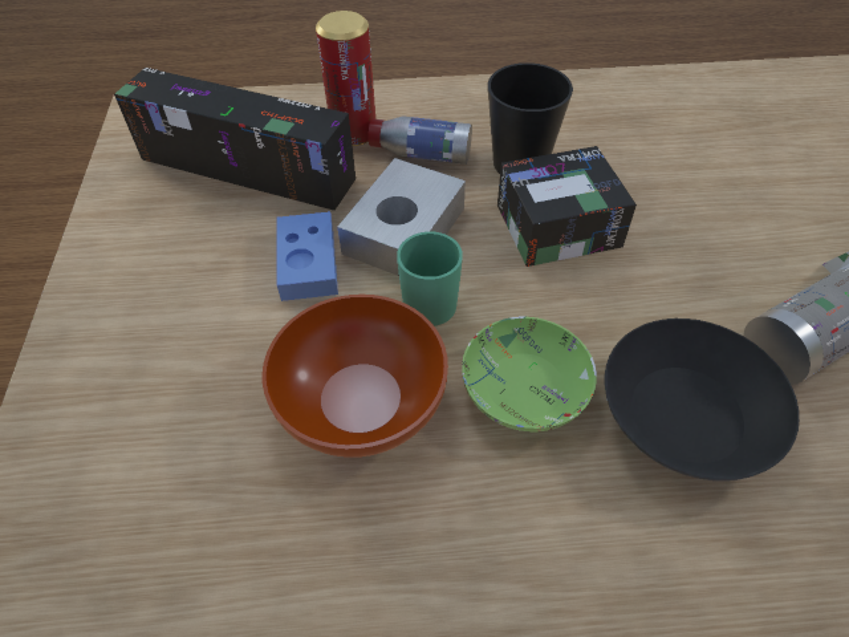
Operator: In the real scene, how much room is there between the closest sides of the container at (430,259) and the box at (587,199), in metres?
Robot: 0.08
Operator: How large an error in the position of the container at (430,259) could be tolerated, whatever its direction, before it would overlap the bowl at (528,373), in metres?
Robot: 0.04
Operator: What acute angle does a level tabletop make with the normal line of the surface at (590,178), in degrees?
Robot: 90
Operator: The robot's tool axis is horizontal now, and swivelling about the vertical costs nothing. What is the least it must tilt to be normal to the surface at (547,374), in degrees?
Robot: 90
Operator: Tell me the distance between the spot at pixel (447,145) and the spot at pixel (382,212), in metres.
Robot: 0.11
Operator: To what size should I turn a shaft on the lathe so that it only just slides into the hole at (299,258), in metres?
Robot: 0.03
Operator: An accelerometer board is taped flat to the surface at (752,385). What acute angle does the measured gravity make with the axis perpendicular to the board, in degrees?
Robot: 44
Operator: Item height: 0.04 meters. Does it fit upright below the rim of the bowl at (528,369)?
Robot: no
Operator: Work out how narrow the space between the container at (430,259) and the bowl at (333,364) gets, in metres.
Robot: 0.02
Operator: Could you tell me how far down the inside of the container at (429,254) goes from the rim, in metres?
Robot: 0.06
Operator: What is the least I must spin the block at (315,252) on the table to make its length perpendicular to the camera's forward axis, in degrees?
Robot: 82
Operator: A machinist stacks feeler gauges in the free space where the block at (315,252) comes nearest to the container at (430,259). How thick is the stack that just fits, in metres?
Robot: 0.06
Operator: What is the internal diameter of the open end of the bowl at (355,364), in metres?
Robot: 0.14
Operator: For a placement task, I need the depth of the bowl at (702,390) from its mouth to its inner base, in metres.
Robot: 0.03
